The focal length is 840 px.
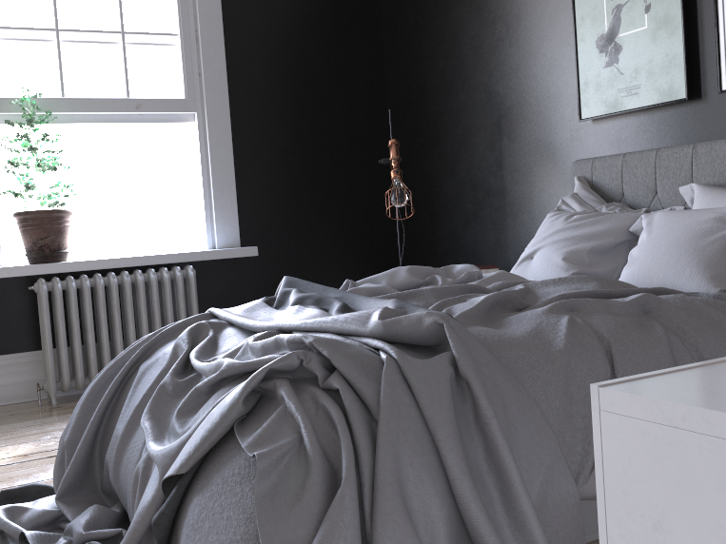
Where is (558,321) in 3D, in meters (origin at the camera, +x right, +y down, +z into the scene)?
(0.63, 0.16, 2.71)

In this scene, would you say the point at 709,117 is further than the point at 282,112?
No

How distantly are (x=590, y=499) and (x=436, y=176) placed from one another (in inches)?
163

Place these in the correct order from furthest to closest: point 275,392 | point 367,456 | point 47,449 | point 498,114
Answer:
point 498,114 > point 47,449 > point 275,392 > point 367,456

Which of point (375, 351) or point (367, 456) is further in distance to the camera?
point (375, 351)

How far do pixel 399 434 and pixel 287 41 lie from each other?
4.96 metres

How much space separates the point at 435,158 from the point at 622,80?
202 cm

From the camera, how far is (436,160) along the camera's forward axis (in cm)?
631

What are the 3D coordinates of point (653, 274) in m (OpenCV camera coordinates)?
(1.18, 0.01, 3.42)

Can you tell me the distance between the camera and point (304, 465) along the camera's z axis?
2035 mm

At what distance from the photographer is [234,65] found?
20.6ft

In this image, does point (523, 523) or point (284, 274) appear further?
point (284, 274)

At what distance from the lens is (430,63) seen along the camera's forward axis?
626 centimetres

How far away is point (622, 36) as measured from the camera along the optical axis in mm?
4468

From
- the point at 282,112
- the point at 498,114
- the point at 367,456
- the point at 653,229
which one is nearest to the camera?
the point at 367,456

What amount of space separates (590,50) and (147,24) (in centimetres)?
307

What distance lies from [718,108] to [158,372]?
2.89 metres

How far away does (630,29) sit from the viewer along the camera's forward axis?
14.5ft

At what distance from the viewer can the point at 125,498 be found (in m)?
2.95

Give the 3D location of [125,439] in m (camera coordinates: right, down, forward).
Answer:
(-0.82, 0.58, 2.94)

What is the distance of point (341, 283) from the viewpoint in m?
6.73

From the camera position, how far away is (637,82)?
14.4 feet

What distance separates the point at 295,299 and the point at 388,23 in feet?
13.4
